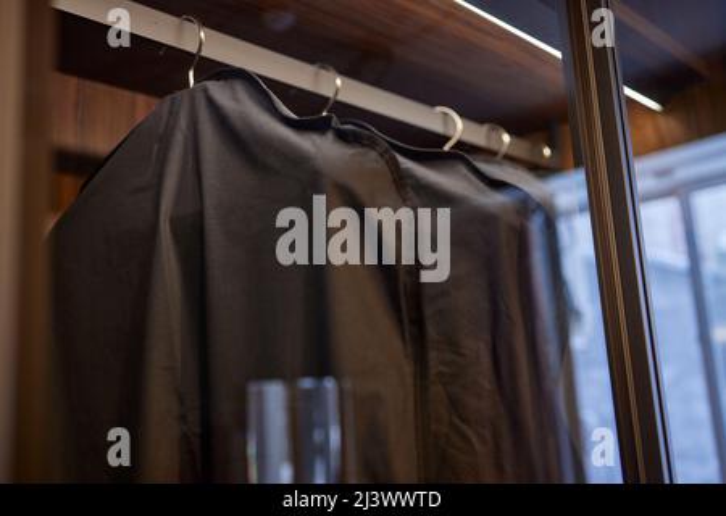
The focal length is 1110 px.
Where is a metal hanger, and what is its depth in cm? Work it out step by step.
Position in the image: (199, 45)
Edges: (192, 86), (196, 18)
Span in the image = √((196 - 192)² + (86 - 18)²) = 68 px
Actual span ≈ 7.0 cm
Depth = focal length · actual span / span in the image = 1110 · 7.0 / 68 = 114.3 cm
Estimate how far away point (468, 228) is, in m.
1.16
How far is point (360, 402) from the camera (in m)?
1.05
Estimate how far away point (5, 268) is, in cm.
84.5
